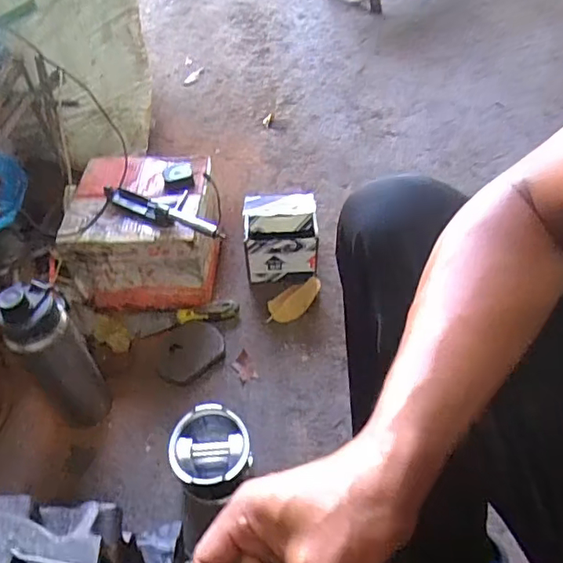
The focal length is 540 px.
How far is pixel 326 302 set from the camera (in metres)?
0.936

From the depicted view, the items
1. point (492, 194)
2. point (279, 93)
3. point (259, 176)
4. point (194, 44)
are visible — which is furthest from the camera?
point (194, 44)

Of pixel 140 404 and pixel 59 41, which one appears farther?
pixel 59 41

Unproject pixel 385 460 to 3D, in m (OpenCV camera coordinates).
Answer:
(0.055, 0.096, 0.294)

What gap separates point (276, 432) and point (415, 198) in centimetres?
44.4

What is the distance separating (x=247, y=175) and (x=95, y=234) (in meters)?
0.435

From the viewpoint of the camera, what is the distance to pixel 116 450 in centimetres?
76.6

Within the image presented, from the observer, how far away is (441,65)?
1.377m

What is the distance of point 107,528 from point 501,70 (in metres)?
1.408

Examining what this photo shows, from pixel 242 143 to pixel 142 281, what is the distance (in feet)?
1.677

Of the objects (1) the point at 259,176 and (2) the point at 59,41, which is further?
(1) the point at 259,176

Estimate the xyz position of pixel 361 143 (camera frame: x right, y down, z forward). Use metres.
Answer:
(0.183, -0.316, 1.231)

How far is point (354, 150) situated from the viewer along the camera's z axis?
122.2cm

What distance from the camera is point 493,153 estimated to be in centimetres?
115.6

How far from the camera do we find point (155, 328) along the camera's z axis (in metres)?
0.894

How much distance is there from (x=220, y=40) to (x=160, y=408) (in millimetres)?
1177

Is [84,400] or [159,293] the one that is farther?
[159,293]

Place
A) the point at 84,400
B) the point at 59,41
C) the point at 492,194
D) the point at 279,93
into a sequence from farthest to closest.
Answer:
1. the point at 279,93
2. the point at 59,41
3. the point at 84,400
4. the point at 492,194

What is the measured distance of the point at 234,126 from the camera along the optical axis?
4.198ft

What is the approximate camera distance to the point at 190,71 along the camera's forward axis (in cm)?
144.5

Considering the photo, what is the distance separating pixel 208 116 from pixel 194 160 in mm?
457

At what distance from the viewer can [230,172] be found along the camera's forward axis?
3.810 ft

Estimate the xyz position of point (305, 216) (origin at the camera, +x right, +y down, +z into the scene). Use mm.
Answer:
(38, -105, 872)
